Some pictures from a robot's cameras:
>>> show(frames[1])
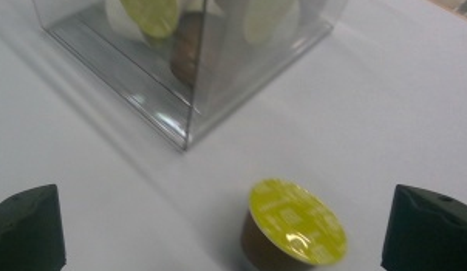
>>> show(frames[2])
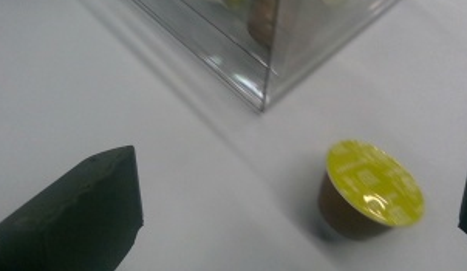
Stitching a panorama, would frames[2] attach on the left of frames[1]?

yes

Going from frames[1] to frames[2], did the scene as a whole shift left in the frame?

no

